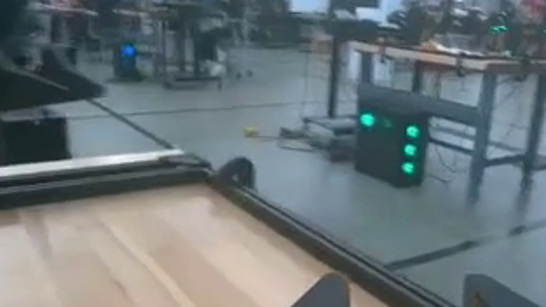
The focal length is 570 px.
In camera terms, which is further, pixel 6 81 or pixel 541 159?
pixel 541 159

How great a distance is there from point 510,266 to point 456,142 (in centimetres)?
149.6

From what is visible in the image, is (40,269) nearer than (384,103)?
Yes

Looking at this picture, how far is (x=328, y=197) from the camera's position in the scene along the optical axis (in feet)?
11.324

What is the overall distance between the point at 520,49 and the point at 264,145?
200.1 cm

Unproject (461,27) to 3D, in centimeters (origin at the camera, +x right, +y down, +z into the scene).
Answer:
(123.9, -82.8, 365.8)

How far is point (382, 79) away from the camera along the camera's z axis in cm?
450.6

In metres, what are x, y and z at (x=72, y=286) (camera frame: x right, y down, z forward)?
(-0.179, 0.121, 0.525)

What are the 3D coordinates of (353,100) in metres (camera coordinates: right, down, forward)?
(0.698, -0.449, 4.829)

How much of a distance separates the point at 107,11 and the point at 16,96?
4.698 meters

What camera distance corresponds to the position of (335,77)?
486.3 centimetres

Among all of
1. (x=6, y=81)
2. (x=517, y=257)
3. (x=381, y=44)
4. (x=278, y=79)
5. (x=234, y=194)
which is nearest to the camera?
(x=6, y=81)

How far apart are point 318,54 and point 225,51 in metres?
0.805

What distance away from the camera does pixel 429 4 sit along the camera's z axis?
371.2 centimetres

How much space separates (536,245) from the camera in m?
2.812

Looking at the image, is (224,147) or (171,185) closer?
(171,185)

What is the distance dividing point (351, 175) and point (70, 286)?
137.74 inches

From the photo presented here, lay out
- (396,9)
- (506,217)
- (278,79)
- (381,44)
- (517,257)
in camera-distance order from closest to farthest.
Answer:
1. (517,257)
2. (506,217)
3. (381,44)
4. (396,9)
5. (278,79)

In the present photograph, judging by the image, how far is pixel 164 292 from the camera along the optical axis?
52.1 cm

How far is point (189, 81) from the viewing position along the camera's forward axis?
5.160 meters

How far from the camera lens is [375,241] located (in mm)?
2808

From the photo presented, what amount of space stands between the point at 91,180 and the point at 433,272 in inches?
80.02

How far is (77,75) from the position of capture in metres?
0.609
